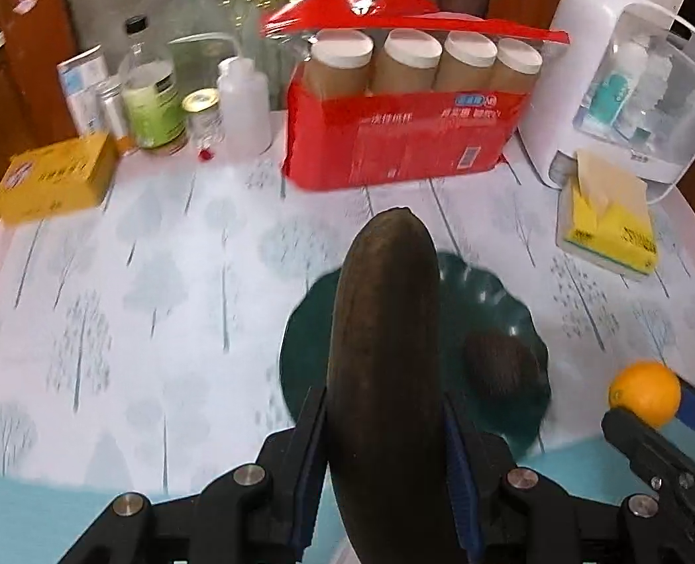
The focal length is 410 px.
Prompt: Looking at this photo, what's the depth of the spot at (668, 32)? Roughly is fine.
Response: 35 centimetres

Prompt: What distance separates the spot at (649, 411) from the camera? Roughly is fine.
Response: 13 centimetres

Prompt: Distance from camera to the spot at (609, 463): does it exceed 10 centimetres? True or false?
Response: true

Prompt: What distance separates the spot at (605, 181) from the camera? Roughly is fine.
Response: 41 centimetres

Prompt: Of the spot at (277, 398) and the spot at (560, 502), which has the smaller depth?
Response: the spot at (560, 502)

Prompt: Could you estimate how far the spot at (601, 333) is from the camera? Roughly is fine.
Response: 39 centimetres

